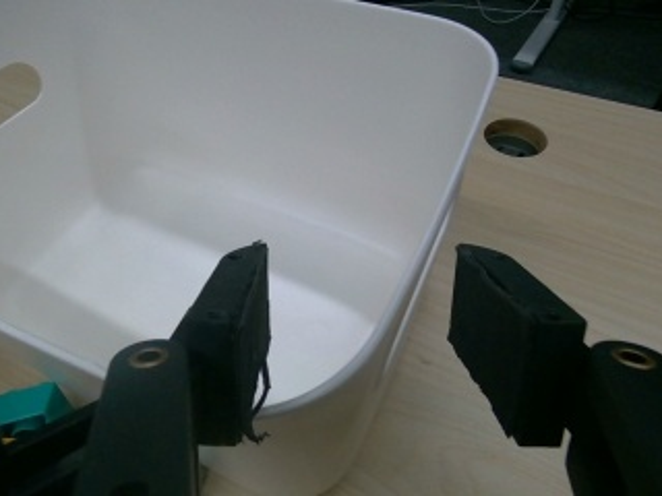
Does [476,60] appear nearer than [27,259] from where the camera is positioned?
Yes

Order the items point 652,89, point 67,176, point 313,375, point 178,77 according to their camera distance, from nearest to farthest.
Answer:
point 313,375
point 178,77
point 67,176
point 652,89

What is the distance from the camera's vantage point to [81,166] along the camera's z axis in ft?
1.005

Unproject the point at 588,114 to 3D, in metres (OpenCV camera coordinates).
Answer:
(0.218, -0.113, 0.383)

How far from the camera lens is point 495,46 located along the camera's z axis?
167.5cm

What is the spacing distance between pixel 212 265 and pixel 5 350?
12.9 cm

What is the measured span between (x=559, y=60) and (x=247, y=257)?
182.6cm

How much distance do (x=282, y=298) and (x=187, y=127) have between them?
136mm

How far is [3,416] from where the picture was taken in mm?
205

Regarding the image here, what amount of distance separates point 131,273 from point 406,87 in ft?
0.670

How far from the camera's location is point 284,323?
0.263m

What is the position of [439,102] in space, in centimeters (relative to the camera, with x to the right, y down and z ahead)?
(5.1, -6.9, 21.3)

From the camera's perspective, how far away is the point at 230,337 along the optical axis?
0.069 metres

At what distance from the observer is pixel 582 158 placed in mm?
351

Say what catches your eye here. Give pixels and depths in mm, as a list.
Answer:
- green brick (29, 408): 207 mm

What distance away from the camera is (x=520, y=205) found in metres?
0.321

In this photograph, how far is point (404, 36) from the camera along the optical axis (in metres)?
0.204

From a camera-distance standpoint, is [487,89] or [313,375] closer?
[487,89]
